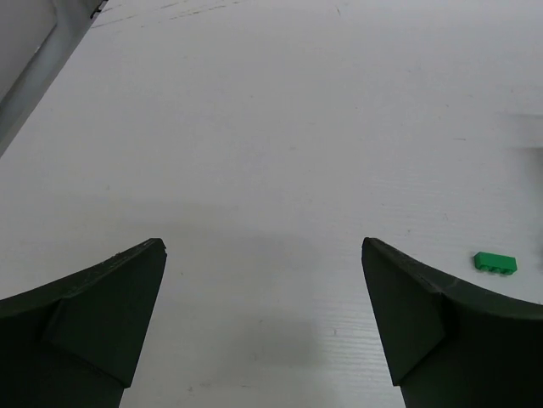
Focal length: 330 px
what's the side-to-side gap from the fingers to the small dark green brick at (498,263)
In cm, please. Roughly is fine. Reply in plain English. Around 16 cm to the right.
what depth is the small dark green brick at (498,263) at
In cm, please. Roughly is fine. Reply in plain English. Close to 22 cm.
